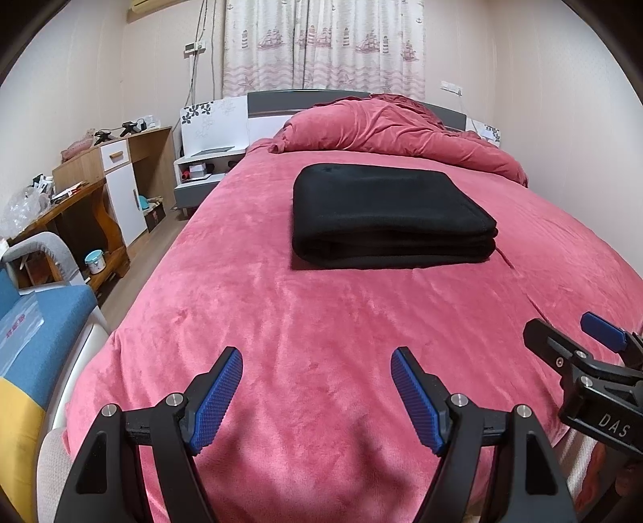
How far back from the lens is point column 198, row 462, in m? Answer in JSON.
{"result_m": 0.128}
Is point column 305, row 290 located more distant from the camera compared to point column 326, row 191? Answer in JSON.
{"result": false}
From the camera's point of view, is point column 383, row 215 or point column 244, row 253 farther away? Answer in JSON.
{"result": "point column 244, row 253"}
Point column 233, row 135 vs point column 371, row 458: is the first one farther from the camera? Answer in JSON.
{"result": true}
